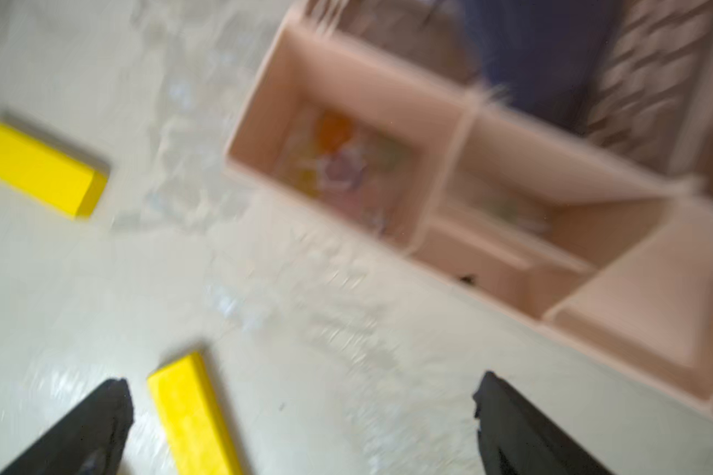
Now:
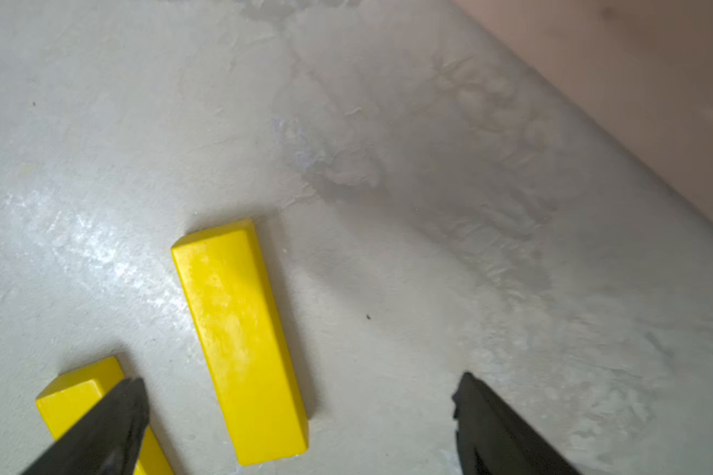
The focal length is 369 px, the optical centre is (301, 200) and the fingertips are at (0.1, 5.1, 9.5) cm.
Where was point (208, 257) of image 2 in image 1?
[169, 378]
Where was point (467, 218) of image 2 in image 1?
[330, 326]
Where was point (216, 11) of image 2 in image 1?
[168, 233]
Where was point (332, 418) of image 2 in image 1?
out of view
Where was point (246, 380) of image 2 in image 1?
[200, 465]
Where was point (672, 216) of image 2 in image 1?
[458, 302]
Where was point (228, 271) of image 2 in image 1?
[181, 386]
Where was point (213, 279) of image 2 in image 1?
[173, 393]
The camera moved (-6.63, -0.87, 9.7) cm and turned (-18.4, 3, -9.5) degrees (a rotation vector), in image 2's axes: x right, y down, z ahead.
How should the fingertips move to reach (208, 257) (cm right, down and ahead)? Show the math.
In image 1: (169, 378)
Lens distortion: small
With the camera's turn undone = (169, 378) rotated by (18.4, -3, 9.5) degrees = (142, 227)
Shift in x = 142 − 208 = -66 px
Pixels from centre = 142 − 301 = -159 px
Depth = (focal length × move right − pixels from centre × move ahead) / shift = (369 × (-6.63) − (-159) × 9.7) / (-66) = (-2446.47 − (-1542.3)) / (-66) = -904.17 / (-66) = 13.7 cm
Right of the camera = (x − centre x) × depth / focal length = (208 − 301) × 13.7 / 369 = -3.5 cm
Down from the camera = (y − centre y) × depth / focal length = (257 − 200) × 13.7 / 369 = 2.1 cm
Offset = (right, down, depth) − fingertips = (-3.5, 2.1, 13.7) − (0.1, 5.1, 9.5) = (-3.6, -3.0, 4.2) cm
Between the fingers? no
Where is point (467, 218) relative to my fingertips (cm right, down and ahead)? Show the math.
In image 1: (330, 326)
Lens distortion: small
With the camera's turn undone = (330, 326) rotated by (18.4, -3, 9.5) degrees = (299, 205)
Shift in x = 299 − 467 = -168 px
Pixels from centre = 299 − 301 = -2 px
Depth = (focal length × move right − pixels from centre × move ahead) / shift = (369 × (-6.63) − (-2) × 9.7) / (-168) = (-2446.47 − (-19.4)) / (-168) = -2427.07 / (-168) = 14.4 cm
Right of the camera = (x − centre x) × depth / focal length = (467 − 301) × 14.4 / 369 = 6.5 cm
Down from the camera = (y − centre y) × depth / focal length = (218 − 200) × 14.4 / 369 = 0.7 cm
Offset = (right, down, depth) − fingertips = (6.5, 0.7, 14.4) − (0.1, 5.1, 9.5) = (6.4, -4.4, 4.9) cm
Between the fingers? no
